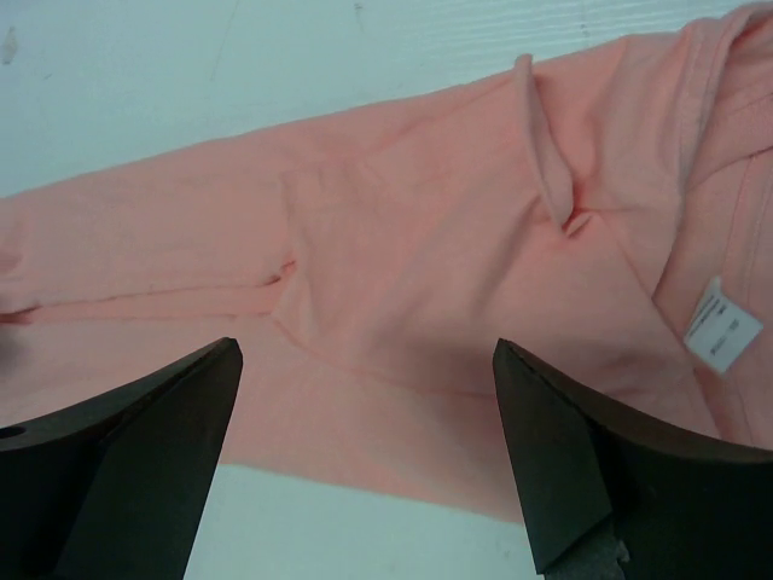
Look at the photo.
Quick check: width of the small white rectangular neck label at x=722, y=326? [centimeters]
2.6 cm
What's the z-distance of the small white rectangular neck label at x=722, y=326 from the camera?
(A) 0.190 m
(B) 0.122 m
(A)
